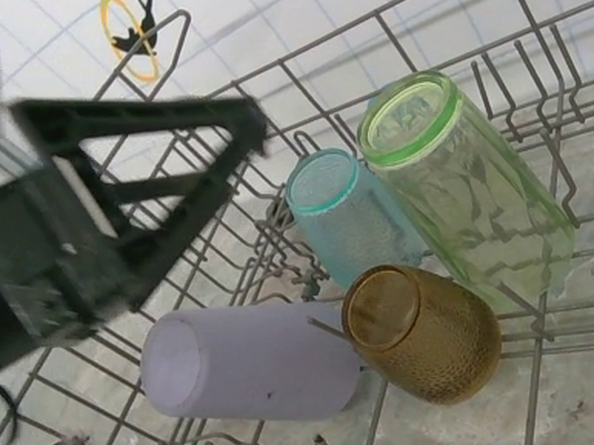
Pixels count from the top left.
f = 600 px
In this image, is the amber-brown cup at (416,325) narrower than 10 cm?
Yes
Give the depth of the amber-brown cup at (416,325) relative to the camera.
11.9 in, roughly.
